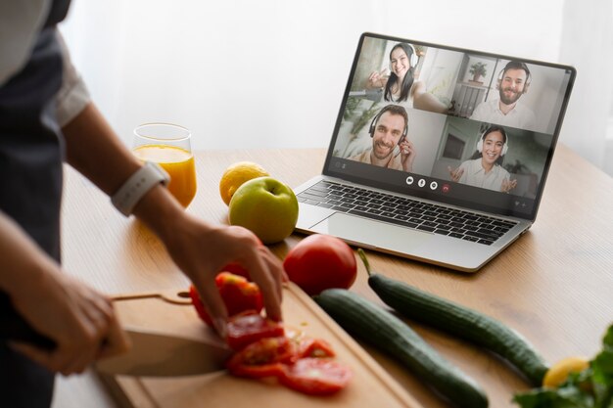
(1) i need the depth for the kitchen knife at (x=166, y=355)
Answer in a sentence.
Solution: Seen from the camera, the kitchen knife at (x=166, y=355) lies at a depth of 1.359 m.
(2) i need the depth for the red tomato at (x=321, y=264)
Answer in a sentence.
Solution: Seen from the camera, the red tomato at (x=321, y=264) lies at a depth of 1.570 m.
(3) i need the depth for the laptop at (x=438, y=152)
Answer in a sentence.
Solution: Seen from the camera, the laptop at (x=438, y=152) lies at a depth of 1.821 m.
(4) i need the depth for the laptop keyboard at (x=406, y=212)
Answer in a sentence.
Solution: Seen from the camera, the laptop keyboard at (x=406, y=212) lies at a depth of 1.780 m.
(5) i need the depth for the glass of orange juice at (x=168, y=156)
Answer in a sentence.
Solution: Seen from the camera, the glass of orange juice at (x=168, y=156) lies at a depth of 1.742 m.
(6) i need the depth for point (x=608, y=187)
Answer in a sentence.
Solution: Seen from the camera, point (x=608, y=187) lies at a depth of 1.948 m.
